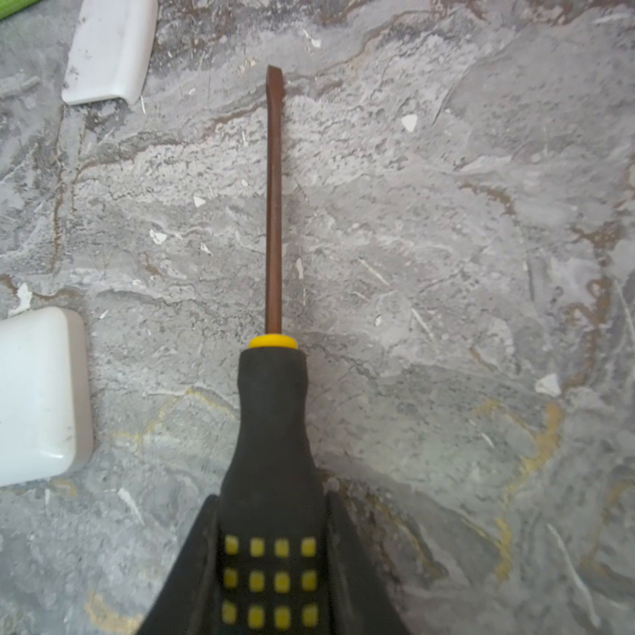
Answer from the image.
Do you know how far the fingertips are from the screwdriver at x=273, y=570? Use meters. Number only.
0.022
